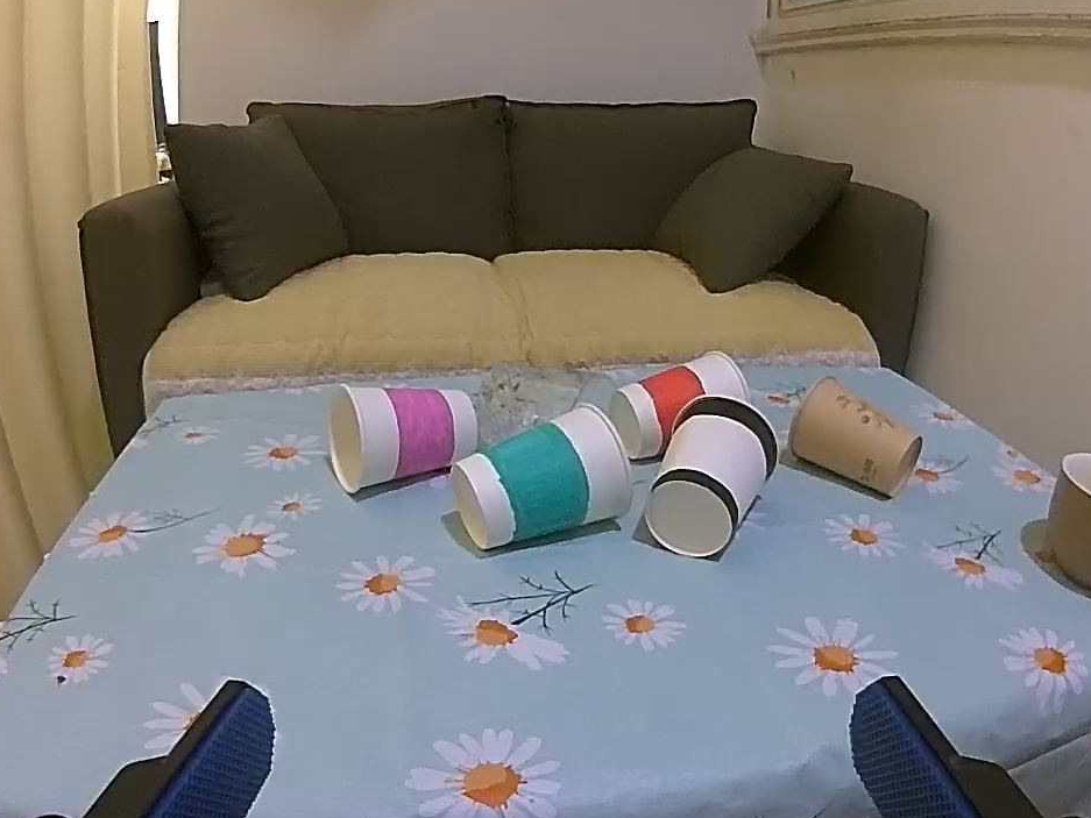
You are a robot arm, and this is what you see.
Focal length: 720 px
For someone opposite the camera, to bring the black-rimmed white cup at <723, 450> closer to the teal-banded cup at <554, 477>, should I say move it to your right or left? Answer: Right.
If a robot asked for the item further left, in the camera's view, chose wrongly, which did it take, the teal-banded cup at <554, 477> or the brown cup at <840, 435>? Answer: The brown cup.
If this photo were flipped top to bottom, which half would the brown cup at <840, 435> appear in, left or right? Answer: Right.
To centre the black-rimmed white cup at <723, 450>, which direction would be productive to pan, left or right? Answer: Right.
